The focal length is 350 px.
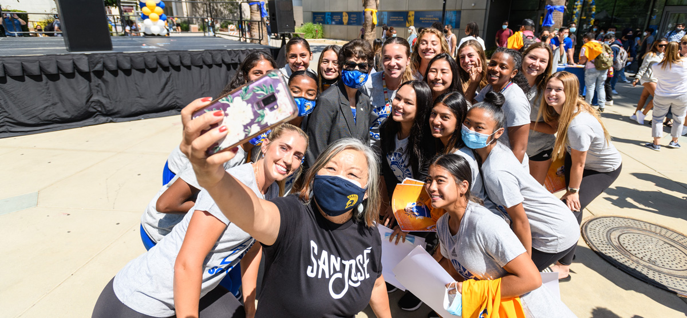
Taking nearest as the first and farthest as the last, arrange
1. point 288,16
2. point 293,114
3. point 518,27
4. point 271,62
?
point 293,114 → point 271,62 → point 288,16 → point 518,27

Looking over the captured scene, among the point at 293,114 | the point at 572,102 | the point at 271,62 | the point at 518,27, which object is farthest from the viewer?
the point at 518,27

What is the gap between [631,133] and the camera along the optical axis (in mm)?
6930

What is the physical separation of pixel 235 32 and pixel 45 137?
1993cm

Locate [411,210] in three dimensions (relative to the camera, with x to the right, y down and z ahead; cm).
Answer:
(43, 32, 221)

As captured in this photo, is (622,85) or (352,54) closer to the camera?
(352,54)

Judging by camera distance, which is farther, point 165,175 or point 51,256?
point 51,256

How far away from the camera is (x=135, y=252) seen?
339 cm

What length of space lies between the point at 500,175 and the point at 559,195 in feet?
10.4

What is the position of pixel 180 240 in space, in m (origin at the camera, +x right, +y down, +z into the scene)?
(-0.79, 0.40, 1.70)

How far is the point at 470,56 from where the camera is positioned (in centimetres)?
345

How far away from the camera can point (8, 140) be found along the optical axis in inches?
251

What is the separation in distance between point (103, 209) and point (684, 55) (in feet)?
28.9

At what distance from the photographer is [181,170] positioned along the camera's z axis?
2.17m

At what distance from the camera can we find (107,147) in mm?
6133

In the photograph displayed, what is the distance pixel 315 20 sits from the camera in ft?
102

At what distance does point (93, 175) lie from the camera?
5.00 meters

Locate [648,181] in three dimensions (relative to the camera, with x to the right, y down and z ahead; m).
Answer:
(4.25, 0.32, 4.90)

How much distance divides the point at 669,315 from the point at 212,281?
3.33 metres

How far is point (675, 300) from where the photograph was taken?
2.83 meters

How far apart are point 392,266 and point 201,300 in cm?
128

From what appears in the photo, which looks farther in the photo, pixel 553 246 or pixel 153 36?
pixel 153 36

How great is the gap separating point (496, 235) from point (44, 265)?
12.4 feet
